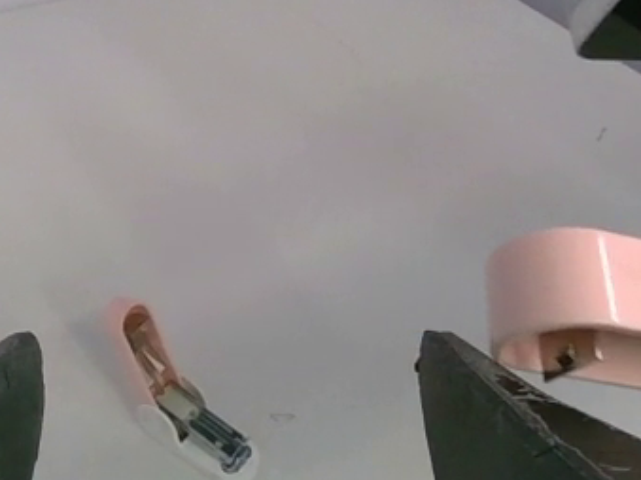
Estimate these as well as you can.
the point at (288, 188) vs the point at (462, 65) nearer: The point at (288, 188).
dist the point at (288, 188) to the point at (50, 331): 20.1 cm.
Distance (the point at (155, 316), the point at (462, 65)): 39.9 cm.
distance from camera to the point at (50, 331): 45.0 cm.
